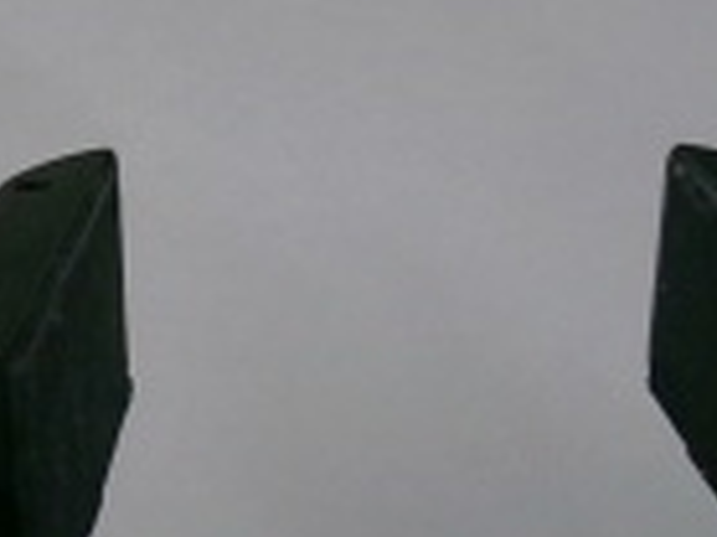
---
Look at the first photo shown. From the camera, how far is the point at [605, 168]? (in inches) 10.7
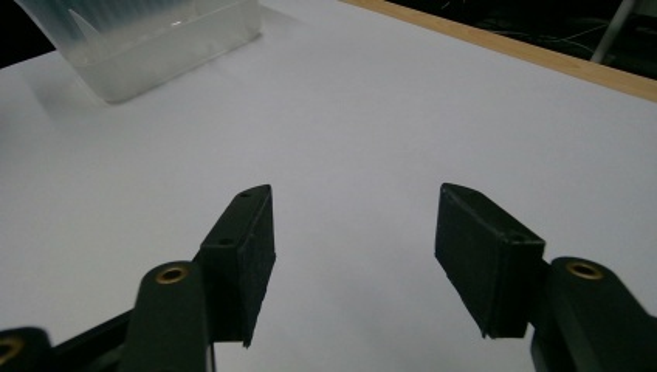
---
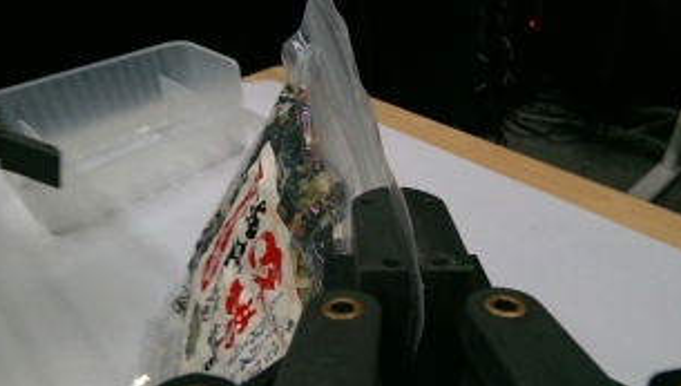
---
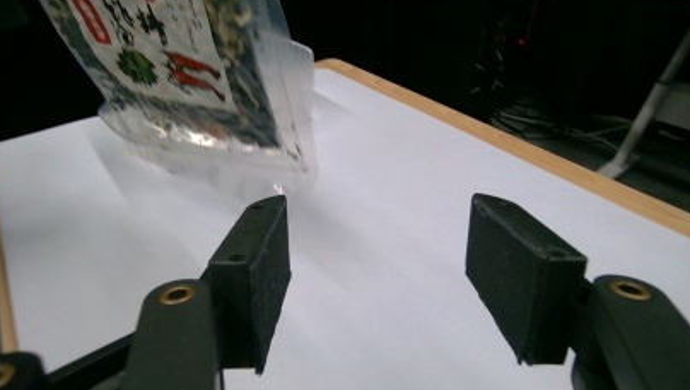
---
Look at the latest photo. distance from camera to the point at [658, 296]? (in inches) 2.5
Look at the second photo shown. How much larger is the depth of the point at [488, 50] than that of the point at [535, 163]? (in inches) 4.4
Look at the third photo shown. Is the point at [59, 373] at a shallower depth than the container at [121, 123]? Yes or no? Yes
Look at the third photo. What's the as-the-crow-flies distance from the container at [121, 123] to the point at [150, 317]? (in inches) 12.0
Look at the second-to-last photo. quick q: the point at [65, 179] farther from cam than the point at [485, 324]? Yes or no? Yes
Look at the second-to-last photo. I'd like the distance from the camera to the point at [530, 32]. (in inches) 78.0
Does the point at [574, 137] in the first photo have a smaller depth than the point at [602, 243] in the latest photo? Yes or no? Yes
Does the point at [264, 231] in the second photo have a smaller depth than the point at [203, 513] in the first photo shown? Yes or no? Yes
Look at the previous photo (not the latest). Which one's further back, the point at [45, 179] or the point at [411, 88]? point at [411, 88]
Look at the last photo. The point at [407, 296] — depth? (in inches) 11.9
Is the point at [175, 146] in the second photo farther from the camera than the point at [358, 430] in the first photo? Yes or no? Yes
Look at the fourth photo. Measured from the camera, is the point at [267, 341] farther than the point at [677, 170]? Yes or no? No
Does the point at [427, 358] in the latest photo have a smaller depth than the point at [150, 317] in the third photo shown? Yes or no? Yes
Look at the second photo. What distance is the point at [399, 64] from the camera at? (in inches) 14.5
